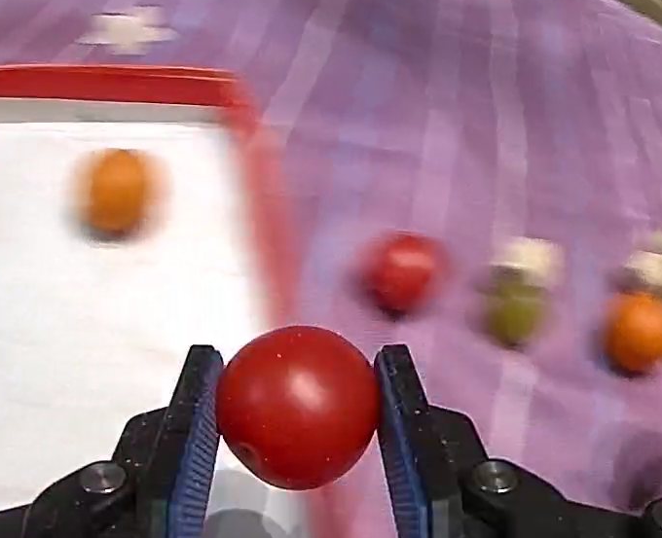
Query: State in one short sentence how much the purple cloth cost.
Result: I can't tell what the cloth cost from a photo.
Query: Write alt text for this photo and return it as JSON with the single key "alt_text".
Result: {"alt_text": "A black gripper holds a shiny red tomato-like object near a red-edged white tray on a purple striped cloth, with other small round items around."}
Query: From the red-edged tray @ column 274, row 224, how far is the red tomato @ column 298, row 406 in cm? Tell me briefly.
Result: Around 12.2 centimeters.
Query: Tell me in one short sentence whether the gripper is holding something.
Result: Yes, the gripper is holding a round red object.
